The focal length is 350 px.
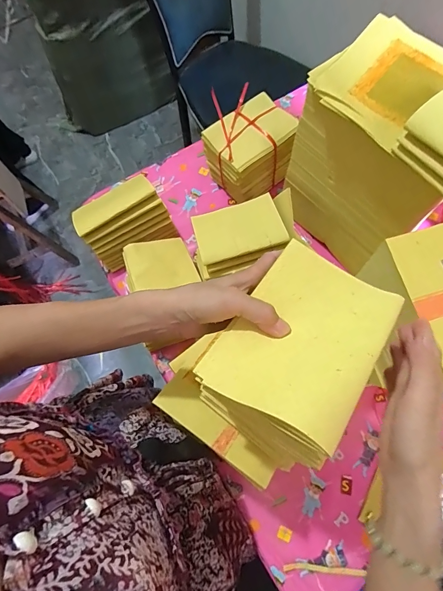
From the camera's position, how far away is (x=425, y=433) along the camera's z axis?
0.257 meters

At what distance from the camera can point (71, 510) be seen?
22.3 cm

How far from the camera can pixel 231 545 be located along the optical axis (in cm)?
45.5

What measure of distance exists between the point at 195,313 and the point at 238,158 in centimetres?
48.2

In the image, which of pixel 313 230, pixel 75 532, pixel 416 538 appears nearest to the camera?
pixel 75 532

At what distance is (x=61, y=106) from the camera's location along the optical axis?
1.891 meters

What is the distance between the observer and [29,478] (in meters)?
0.214

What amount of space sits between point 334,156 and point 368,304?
0.323 m

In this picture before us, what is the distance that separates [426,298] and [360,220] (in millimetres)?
230

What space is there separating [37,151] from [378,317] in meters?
1.935

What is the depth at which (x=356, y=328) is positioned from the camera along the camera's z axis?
0.976 ft

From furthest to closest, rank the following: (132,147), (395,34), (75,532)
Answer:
(132,147) → (395,34) → (75,532)

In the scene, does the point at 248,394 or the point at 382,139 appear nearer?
the point at 248,394

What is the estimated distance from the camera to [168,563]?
26.4cm

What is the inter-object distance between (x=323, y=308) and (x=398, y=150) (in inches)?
9.55

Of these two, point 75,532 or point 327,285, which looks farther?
point 327,285

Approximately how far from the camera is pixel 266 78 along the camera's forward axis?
50.16 inches

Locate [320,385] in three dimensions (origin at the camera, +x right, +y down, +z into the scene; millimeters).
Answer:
(75, 68, 263)

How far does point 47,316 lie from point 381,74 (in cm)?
50.4

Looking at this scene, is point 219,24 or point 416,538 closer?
point 416,538

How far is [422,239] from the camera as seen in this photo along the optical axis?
0.381 metres

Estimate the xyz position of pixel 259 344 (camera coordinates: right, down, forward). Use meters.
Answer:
(0.033, 0.042, 0.297)

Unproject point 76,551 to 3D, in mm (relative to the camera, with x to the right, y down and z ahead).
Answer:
(-82, 145, 204)
